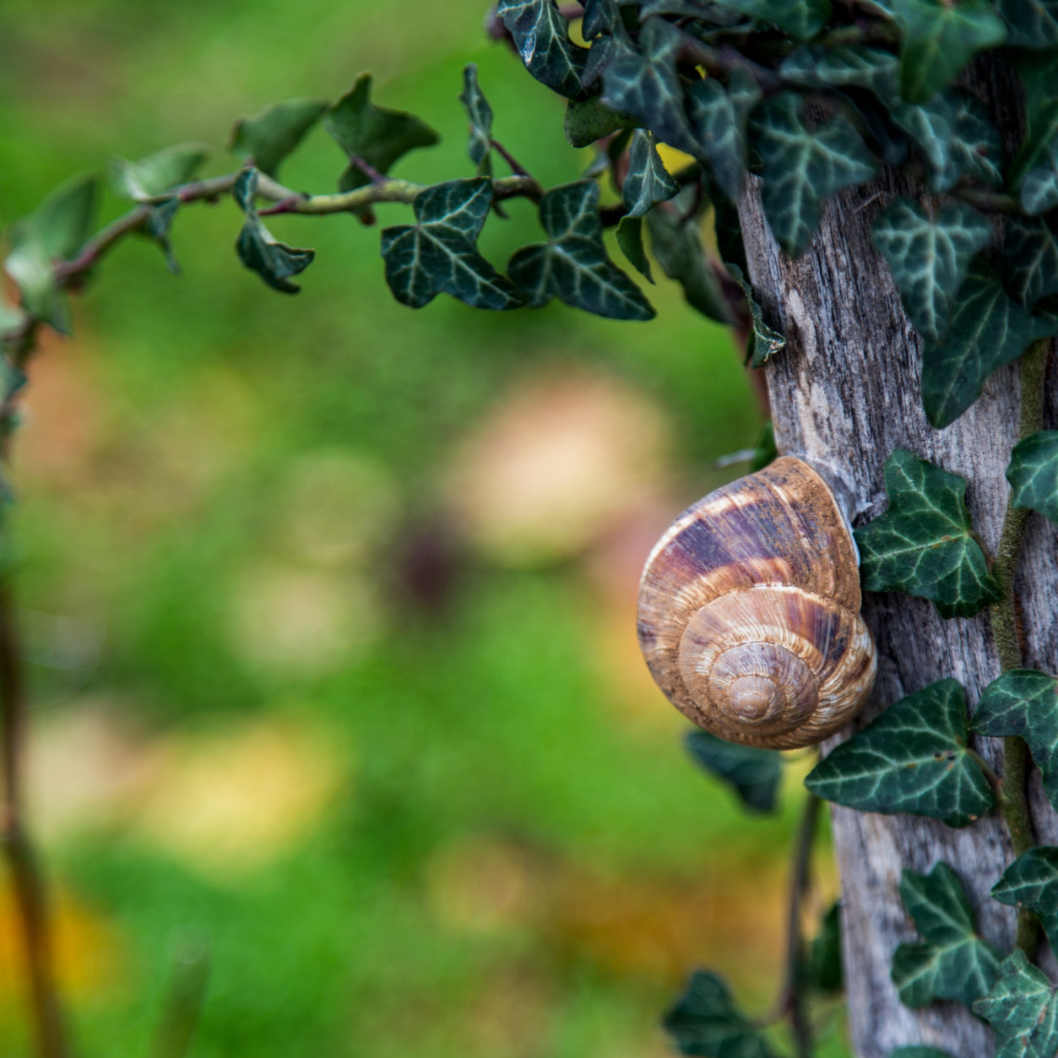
Query: Hey, how wide's the snail shell at (760, 613)?
Result: 3.7 centimetres
